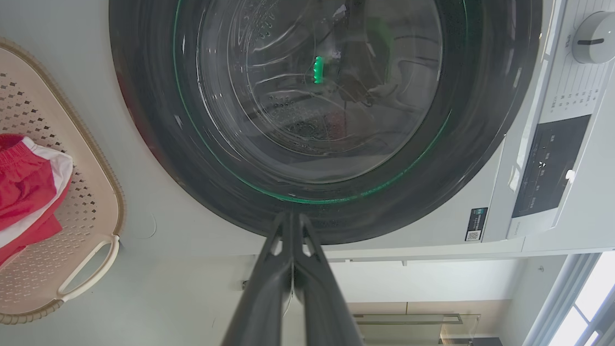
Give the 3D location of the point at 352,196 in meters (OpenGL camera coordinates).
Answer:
(0.067, -0.035, -0.399)

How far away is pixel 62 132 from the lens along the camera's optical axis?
1.135ft

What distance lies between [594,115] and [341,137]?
395 mm

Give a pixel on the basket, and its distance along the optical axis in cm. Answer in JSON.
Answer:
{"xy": [83, 182], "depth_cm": 36.1}

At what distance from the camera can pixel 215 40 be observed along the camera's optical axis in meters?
0.364

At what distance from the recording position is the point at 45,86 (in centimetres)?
31.6

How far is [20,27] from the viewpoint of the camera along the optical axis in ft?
0.955

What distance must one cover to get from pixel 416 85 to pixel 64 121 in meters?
0.476

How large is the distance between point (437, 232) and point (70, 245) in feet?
1.834

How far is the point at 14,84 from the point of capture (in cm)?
30.1

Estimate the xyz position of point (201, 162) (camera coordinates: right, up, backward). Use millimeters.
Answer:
(-154, 14, -385)

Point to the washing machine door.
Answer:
(324,99)

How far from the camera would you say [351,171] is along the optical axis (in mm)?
412

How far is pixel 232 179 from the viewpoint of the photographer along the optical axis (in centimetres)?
39.9

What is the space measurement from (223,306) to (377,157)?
2.687ft

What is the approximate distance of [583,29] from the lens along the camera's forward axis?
35.1cm
